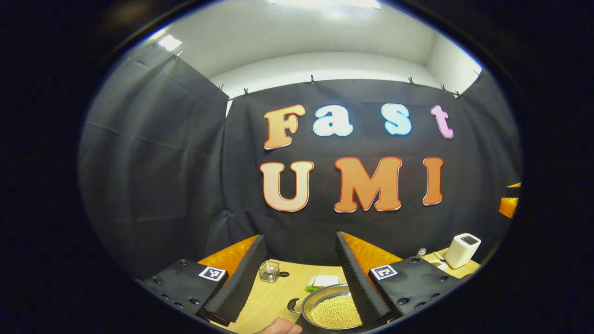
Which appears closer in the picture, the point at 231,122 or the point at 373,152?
the point at 373,152

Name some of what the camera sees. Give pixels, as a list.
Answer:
- pot (332, 309)

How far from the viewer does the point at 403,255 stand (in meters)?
0.460

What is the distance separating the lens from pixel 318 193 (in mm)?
624

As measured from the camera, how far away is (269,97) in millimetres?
761

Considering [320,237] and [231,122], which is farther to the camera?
[231,122]

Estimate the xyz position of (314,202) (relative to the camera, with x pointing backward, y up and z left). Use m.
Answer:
(-0.625, -0.177, -0.074)

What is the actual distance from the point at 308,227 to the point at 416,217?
507 millimetres

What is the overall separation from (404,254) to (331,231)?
1.434ft

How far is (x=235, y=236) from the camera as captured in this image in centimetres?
75.3

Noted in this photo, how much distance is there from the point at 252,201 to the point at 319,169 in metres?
0.405

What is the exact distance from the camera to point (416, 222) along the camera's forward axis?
18.24 inches

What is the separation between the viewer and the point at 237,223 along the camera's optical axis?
2.504 ft

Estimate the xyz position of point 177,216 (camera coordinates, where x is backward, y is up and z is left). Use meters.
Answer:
(-0.436, -0.241, 0.512)

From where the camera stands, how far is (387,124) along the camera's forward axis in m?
0.567

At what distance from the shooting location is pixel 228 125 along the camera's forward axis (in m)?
0.831

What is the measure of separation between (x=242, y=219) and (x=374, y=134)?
33.64 inches
